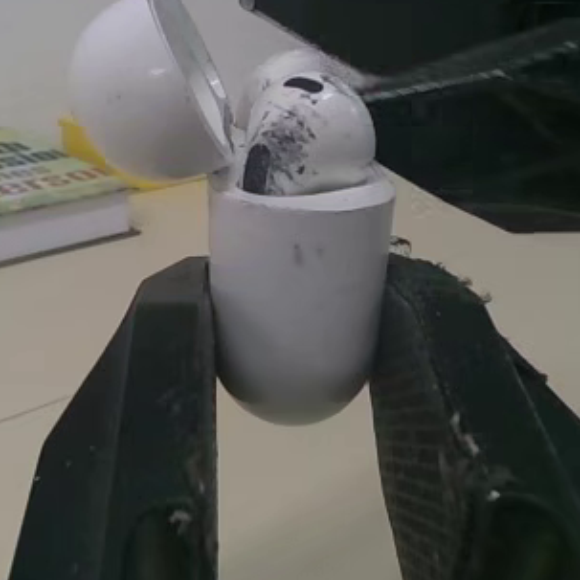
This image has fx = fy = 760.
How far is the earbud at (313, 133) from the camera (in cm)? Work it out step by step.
True size: about 1.3 cm
Edge pixels: (245, 133), (374, 133)
Apparent size = 374 - 245 = 129 px
Distance from the camera = focal length * true size / apparent size = 760 * 1.3 / 129 = 7.7 cm
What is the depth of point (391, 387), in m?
0.078
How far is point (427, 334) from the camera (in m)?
0.072
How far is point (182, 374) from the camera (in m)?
0.069
